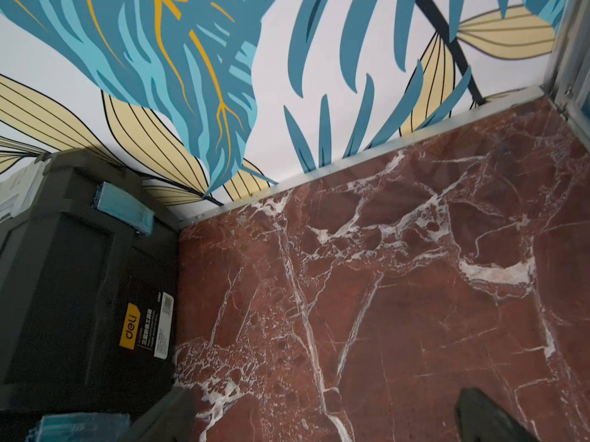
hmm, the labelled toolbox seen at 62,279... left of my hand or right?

Left

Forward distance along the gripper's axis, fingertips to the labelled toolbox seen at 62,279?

0.169 m

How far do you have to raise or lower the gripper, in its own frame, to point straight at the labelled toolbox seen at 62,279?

0.066 m down

